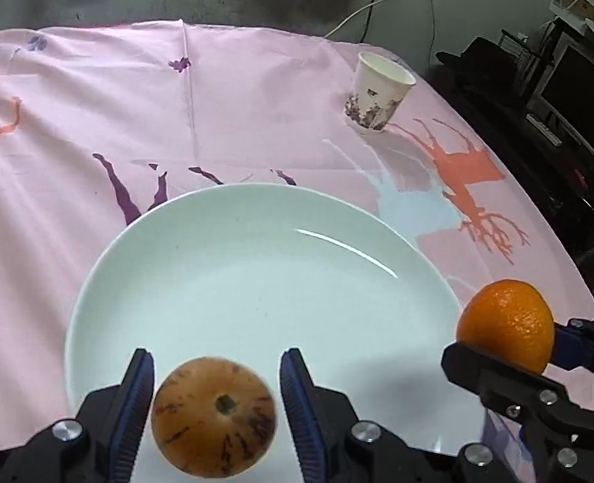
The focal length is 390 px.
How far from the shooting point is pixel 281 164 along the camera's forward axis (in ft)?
1.197

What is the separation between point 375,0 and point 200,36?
0.785m

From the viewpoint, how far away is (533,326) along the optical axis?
0.129m

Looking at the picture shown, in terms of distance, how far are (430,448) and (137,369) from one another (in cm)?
19.9

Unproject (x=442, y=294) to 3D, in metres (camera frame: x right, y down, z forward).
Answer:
(0.109, 0.037, 0.272)

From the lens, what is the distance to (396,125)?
48.0 cm

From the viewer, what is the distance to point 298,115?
432 millimetres

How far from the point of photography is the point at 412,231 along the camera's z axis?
1.154 feet

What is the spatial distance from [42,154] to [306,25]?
0.991 meters

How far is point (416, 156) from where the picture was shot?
441mm

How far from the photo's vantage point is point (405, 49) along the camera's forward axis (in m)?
1.187

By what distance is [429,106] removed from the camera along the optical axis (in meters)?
0.549

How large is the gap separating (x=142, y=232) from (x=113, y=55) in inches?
13.18

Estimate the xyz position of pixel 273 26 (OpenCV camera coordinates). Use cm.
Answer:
(-4.3, -63.6, 102.3)

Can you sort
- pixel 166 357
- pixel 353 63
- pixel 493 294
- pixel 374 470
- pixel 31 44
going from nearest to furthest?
pixel 374 470 → pixel 493 294 → pixel 166 357 → pixel 31 44 → pixel 353 63

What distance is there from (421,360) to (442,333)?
2.5cm

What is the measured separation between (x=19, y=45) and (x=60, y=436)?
0.579m

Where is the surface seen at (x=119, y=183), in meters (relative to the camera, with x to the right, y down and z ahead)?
(-0.138, -0.047, 0.281)

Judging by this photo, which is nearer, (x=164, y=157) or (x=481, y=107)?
(x=164, y=157)

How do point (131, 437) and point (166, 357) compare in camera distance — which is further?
point (166, 357)

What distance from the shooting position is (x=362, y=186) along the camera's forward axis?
37.5 cm

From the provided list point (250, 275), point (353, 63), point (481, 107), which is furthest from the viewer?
point (481, 107)

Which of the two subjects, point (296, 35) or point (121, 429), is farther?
point (296, 35)
